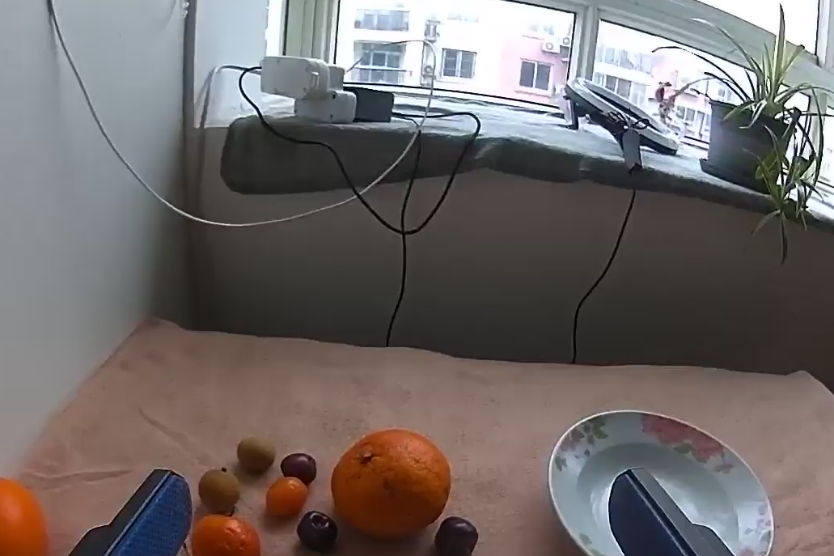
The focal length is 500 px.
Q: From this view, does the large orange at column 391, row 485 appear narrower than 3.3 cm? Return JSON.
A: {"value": false}
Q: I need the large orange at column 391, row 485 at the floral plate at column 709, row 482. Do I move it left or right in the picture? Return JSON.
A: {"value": "right"}
